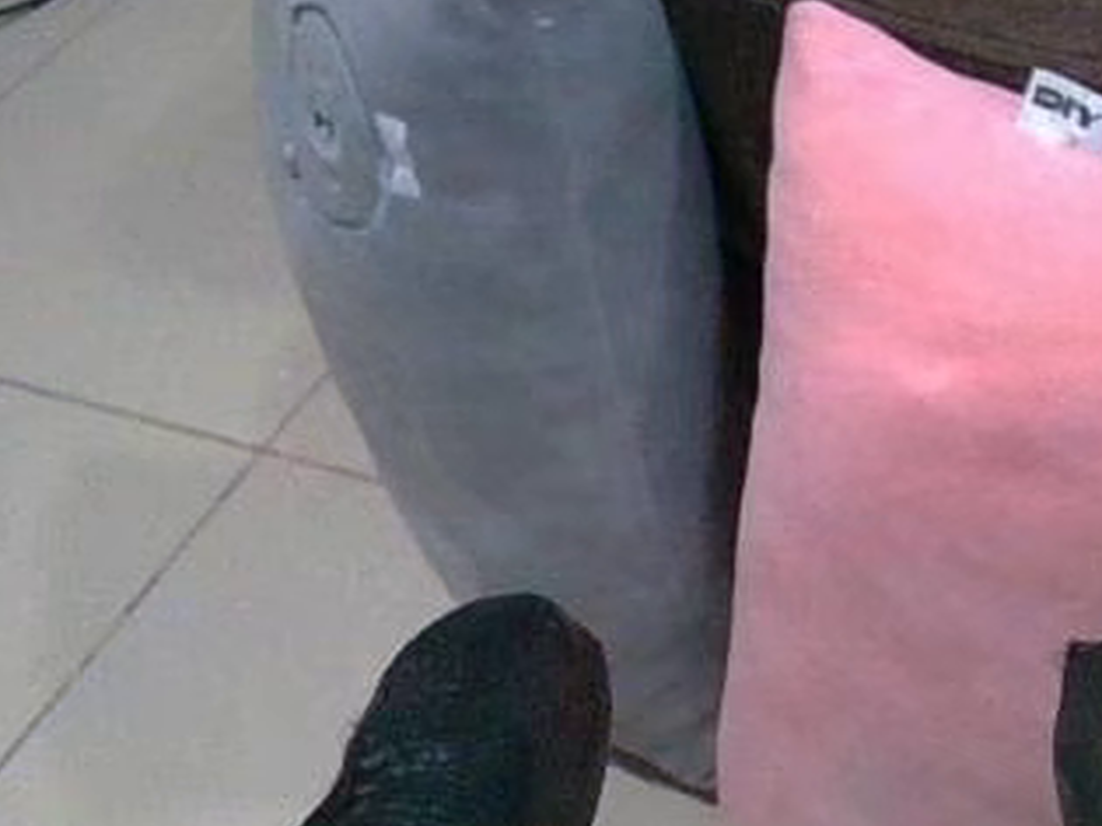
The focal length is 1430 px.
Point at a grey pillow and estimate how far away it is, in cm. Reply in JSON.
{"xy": [484, 166], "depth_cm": 45.4}
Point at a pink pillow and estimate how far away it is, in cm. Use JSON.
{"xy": [1086, 397], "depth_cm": 34.7}
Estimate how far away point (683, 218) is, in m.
0.498
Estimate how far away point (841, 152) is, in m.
0.391
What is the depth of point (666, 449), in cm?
54.5
